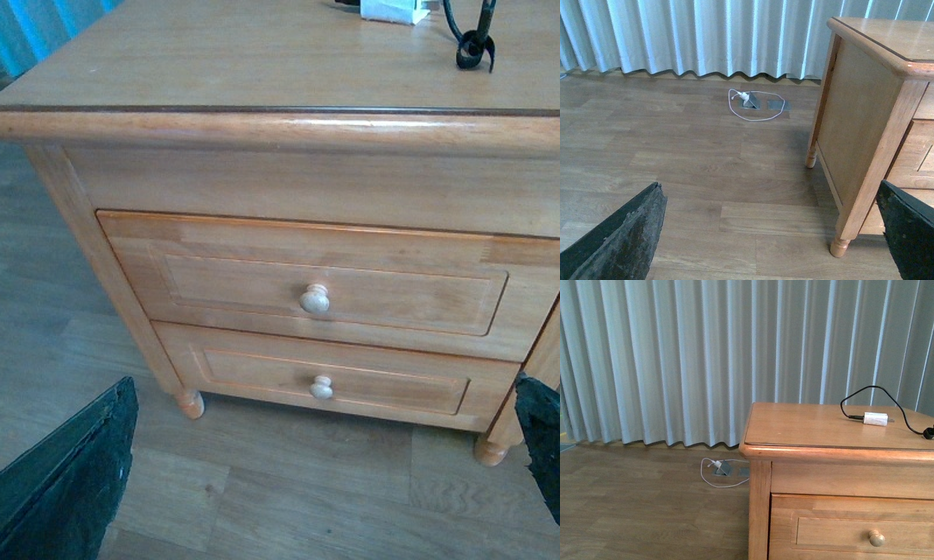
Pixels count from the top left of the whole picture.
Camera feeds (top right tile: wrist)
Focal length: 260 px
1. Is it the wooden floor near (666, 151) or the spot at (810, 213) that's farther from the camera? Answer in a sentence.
Of the two, the wooden floor near (666, 151) and the spot at (810, 213), the farther is the wooden floor near (666, 151).
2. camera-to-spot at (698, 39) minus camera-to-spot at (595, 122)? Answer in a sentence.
Seen from the camera, the spot at (698, 39) lies further off than the spot at (595, 122) by about 0.34 metres.
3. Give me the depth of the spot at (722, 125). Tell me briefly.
The spot at (722, 125) is at a depth of 1.23 metres.
